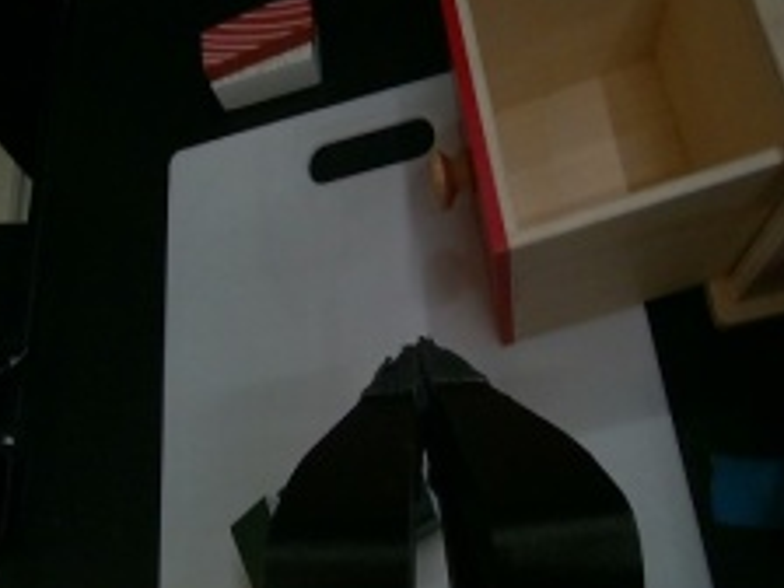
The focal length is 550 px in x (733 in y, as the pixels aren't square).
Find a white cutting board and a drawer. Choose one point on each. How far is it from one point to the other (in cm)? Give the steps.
White cutting board: at (288, 292), depth ≈ 33.7 cm
Drawer: at (628, 117), depth ≈ 31.8 cm
Difference across the image ≈ 21.4 cm
Depth difference = 33.7 - 31.8 = 1.9 cm
Distance = √(difference across the image² + depth difference²) = √(21.4² + 1.9²) = 21.5 cm
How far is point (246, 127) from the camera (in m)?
0.383
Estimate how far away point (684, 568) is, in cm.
25.2
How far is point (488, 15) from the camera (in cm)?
28.0
